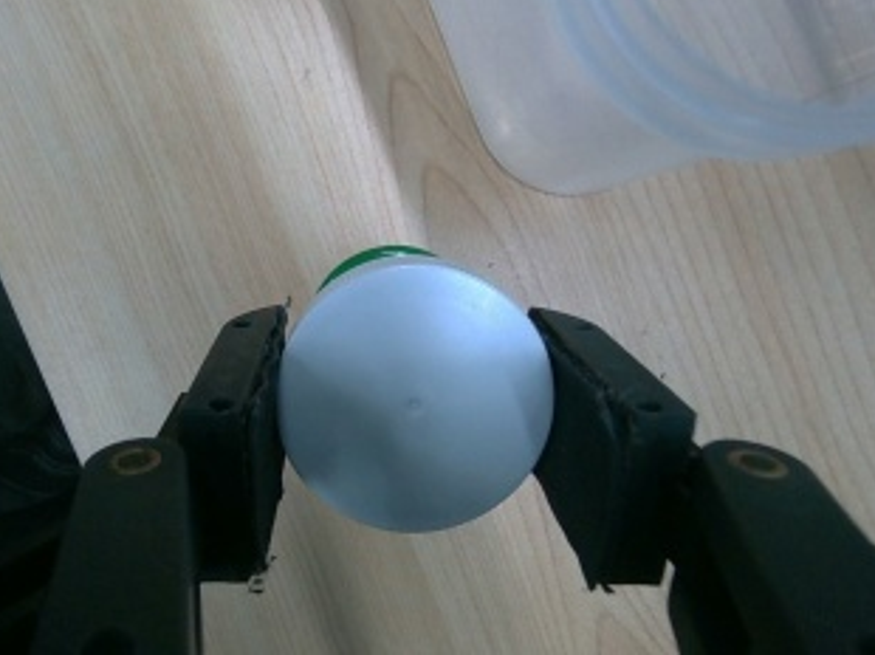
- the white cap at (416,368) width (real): 38 millimeters
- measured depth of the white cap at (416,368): 84 millimeters
